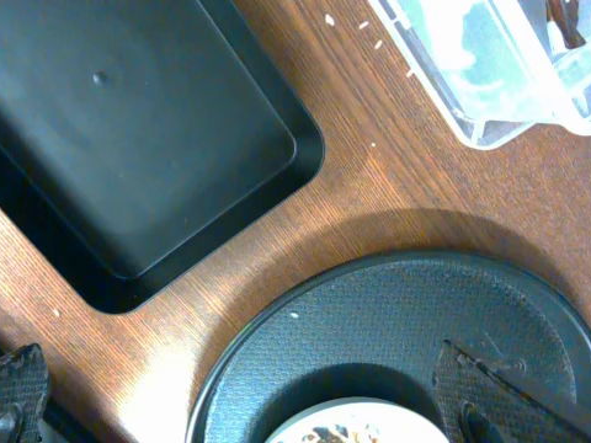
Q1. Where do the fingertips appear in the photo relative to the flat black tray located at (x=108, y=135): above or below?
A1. below

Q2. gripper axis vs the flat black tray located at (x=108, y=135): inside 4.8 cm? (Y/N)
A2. N

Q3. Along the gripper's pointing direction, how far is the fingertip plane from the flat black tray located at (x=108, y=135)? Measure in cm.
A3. 20.9 cm

